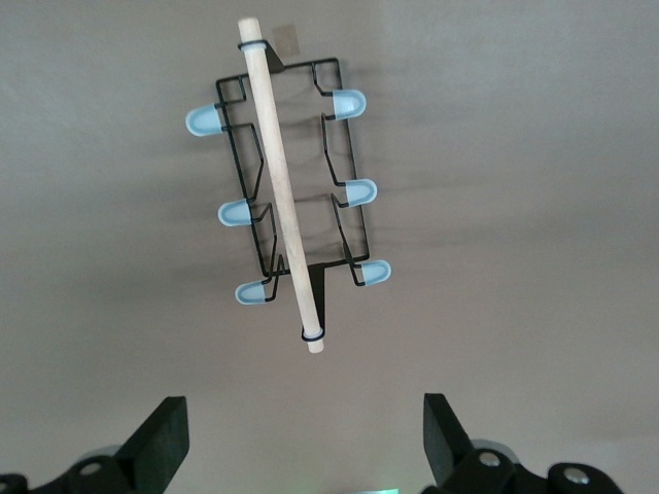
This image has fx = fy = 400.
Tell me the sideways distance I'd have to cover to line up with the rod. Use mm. left 41
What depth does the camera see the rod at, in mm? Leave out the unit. 249
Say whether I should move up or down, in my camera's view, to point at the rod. up
